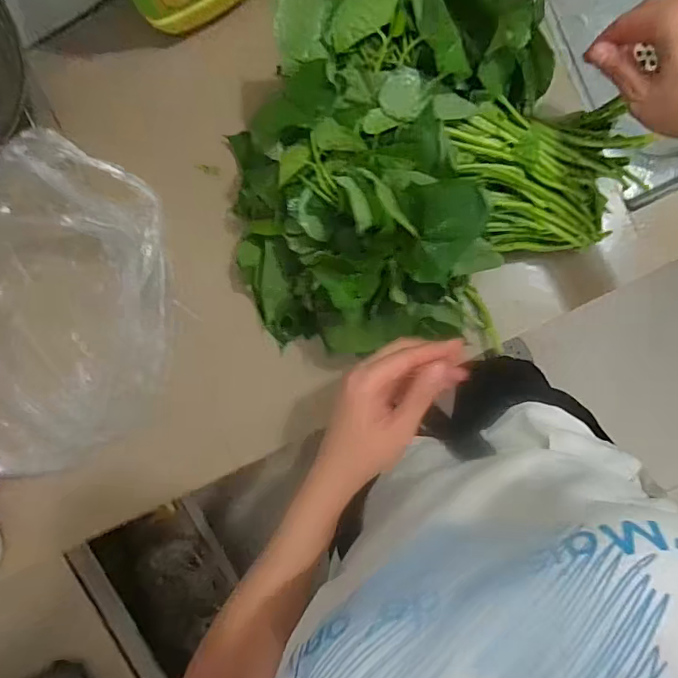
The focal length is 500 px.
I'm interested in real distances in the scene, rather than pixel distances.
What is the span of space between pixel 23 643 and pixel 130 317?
0.871 m

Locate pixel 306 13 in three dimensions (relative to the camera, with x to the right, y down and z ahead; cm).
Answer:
(-2.2, -25.3, 42.4)

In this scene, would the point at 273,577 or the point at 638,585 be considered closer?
the point at 638,585

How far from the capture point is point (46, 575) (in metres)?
0.988

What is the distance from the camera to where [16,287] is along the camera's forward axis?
0.582 meters

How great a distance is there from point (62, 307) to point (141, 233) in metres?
0.190

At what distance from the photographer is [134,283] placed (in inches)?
19.89

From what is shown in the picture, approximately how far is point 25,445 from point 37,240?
0.222 meters

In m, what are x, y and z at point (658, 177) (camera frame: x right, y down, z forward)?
(0.346, -0.171, 0.523)

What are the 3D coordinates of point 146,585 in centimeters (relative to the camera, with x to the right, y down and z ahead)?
(-39.8, 52.3, 104.7)

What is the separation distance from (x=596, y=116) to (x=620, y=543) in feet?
1.276

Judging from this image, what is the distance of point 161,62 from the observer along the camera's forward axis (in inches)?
26.51

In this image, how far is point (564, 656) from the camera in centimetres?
17.1

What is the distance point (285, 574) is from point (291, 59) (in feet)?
1.311

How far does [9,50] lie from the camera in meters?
0.492

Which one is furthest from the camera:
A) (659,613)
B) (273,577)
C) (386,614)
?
(273,577)

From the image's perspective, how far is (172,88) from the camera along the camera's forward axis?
0.684m

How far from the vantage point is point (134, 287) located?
507 millimetres

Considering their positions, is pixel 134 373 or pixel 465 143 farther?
pixel 134 373

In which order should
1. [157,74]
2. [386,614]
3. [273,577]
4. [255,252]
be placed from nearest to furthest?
[386,614], [273,577], [255,252], [157,74]

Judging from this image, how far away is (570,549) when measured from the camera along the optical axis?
0.202m

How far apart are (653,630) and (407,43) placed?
42.7 cm

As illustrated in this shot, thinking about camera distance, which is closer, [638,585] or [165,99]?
[638,585]
